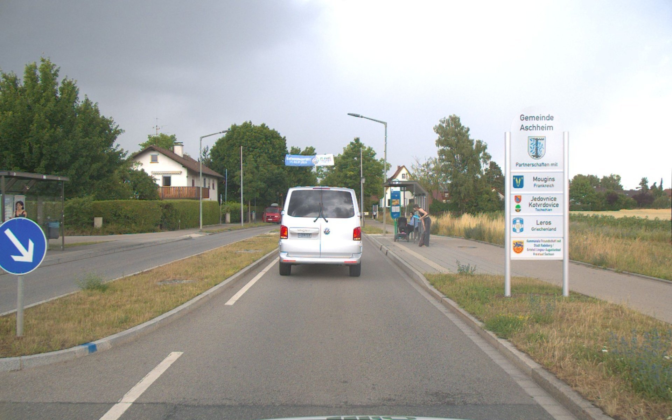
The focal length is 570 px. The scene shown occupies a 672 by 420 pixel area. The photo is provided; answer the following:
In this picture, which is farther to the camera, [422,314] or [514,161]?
[514,161]

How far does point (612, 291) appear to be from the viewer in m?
10.1

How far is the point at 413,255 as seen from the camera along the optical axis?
1753 cm

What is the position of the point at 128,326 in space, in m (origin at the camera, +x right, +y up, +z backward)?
(-2.59, -1.39, -6.87)

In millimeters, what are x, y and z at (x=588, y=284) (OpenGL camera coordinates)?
(4854, -1452, -11093)

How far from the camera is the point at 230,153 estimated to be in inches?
3104

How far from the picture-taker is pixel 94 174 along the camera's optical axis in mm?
22517

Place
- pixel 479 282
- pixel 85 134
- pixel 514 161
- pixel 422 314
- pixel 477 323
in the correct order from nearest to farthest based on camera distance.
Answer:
1. pixel 477 323
2. pixel 422 314
3. pixel 514 161
4. pixel 479 282
5. pixel 85 134

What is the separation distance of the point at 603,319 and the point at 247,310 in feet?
16.0

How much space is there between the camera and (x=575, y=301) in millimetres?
8502

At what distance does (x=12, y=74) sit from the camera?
22312 mm

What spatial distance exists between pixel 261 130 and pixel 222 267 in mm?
65828

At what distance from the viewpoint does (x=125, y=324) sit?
6.89m

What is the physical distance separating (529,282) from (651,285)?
3009mm

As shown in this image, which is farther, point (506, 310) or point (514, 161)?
point (514, 161)

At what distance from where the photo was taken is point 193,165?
68.2 meters

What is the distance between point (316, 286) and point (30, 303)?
506 centimetres

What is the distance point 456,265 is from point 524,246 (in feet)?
17.6

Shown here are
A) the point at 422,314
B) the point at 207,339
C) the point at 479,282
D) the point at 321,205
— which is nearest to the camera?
the point at 207,339

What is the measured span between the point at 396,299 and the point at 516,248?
213 centimetres

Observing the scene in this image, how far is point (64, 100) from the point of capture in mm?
22606

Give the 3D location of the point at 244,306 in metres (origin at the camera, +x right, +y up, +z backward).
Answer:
(-1.52, -1.48, -8.82)

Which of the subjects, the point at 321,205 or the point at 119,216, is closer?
the point at 321,205
